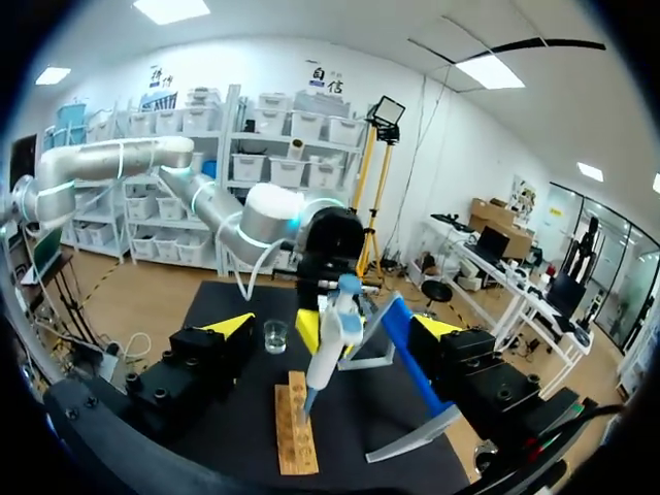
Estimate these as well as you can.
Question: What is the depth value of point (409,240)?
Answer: Around 2.88 meters

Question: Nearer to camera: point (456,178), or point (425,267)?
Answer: Point (425,267)

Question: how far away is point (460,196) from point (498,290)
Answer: Around 1.64 meters

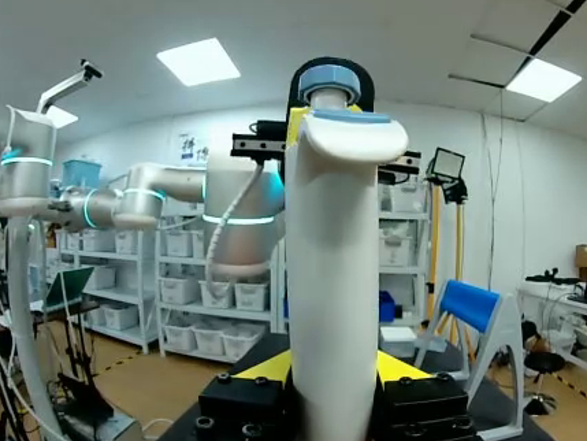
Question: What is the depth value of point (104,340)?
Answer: Around 2.55 meters

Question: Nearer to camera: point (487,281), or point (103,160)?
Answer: Point (487,281)

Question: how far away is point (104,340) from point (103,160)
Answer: Around 2.38 meters

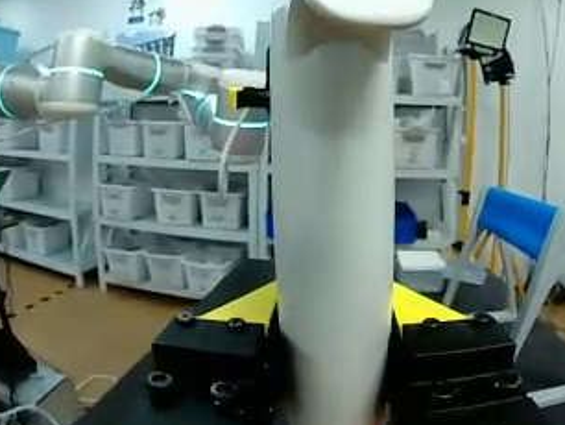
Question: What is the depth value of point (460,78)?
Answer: Around 1.98 meters

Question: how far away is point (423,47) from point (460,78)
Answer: Around 0.58 meters

